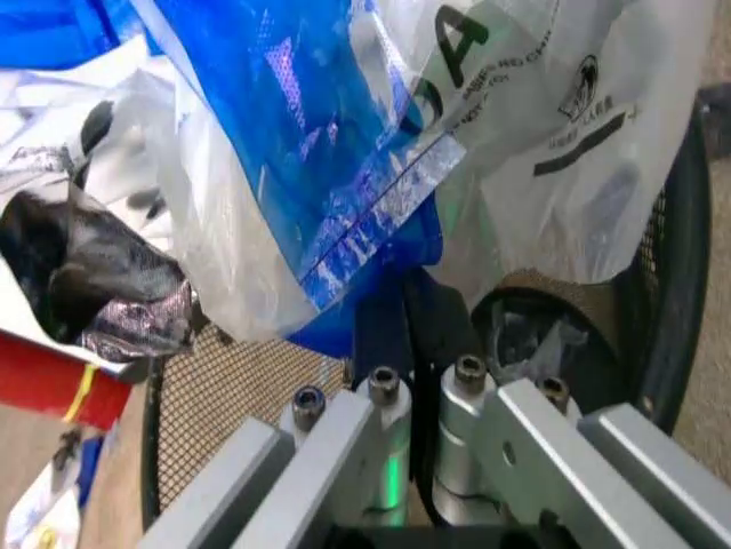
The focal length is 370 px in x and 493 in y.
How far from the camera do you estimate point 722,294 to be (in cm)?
27.0

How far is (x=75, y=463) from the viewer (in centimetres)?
73.1

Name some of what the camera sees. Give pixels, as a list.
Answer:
- bin (229,396)

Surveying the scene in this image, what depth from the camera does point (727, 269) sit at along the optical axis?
0.885 feet

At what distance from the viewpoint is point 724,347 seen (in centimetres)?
25.8
